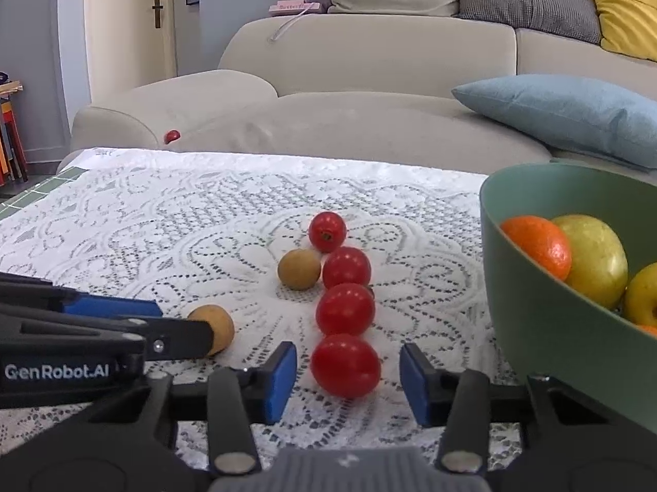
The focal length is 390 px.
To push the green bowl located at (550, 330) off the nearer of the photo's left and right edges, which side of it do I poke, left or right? left
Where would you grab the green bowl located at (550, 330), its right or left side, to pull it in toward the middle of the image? left
